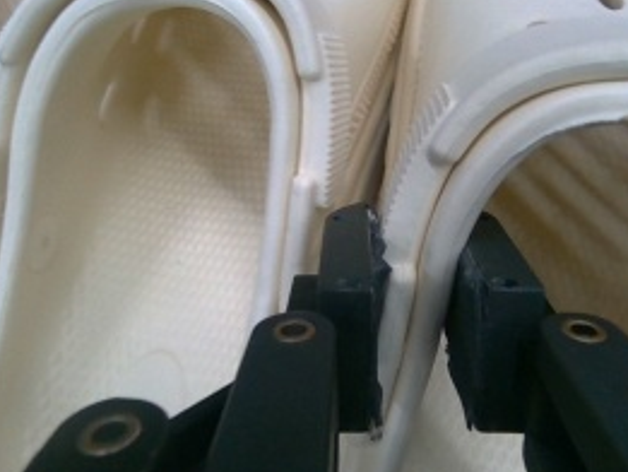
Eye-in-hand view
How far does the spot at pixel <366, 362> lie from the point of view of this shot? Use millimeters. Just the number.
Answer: 79
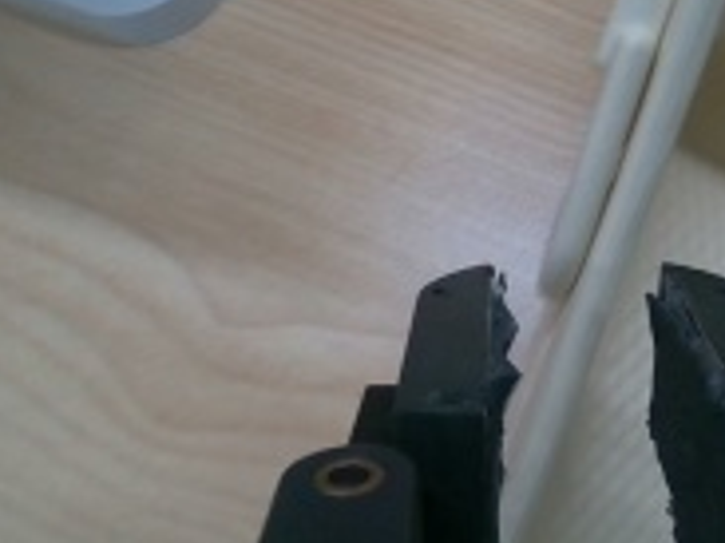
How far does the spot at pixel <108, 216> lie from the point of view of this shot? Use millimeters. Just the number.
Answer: 212
